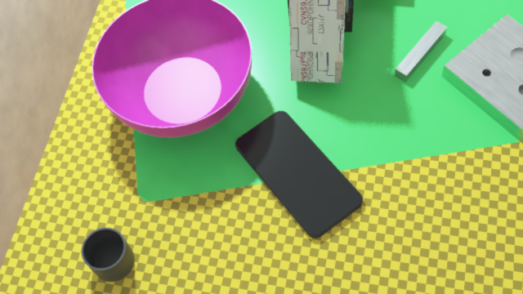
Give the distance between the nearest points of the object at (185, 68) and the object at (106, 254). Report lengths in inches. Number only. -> 4.1
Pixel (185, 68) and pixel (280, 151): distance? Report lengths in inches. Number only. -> 6.2
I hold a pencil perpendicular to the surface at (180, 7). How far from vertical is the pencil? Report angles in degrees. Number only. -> 76
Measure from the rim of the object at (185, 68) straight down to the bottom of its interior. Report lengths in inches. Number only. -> 2.6
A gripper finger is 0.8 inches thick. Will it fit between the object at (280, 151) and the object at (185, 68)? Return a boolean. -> true
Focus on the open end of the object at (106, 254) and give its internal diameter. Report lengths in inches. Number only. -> 1.6
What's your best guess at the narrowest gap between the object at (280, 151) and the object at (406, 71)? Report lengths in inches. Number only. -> 4.9
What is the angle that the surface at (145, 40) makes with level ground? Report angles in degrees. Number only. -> 50
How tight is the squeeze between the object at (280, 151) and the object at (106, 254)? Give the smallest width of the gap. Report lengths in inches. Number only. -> 6.0
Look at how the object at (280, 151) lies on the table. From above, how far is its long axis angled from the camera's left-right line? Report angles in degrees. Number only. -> 54
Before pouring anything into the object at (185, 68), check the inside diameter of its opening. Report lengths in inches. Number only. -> 6.7
